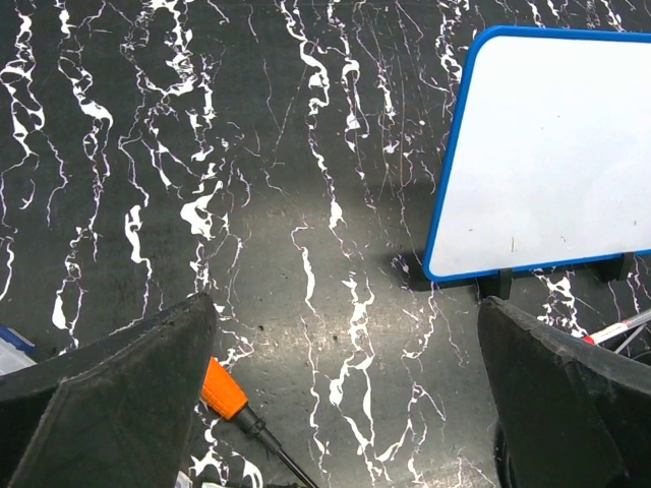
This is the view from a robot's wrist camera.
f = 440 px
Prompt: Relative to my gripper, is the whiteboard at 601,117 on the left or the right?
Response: Pretty sure it's right.

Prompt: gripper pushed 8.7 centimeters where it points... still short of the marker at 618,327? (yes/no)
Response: Yes

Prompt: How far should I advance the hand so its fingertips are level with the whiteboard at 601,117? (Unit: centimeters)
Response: The whiteboard at 601,117 is 21.8 centimeters ahead.

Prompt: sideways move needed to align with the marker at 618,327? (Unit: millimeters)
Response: From here, 276 millimeters right.

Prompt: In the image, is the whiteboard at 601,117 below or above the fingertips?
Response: In the image, the whiteboard at 601,117 is above the fingertips.

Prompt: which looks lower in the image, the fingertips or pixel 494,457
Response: In the image, pixel 494,457 appears lower than the fingertips.

